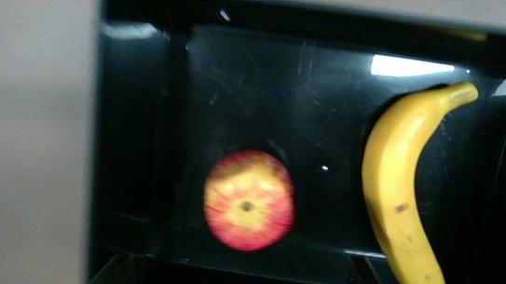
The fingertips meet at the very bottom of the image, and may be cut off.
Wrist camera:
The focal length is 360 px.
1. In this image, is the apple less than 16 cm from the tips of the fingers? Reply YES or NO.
YES
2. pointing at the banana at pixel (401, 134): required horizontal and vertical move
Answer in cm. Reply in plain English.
Adjust 11 cm right and 6 cm up.
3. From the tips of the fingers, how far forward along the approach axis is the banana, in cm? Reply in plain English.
Roughly 12 cm ahead of the tips.
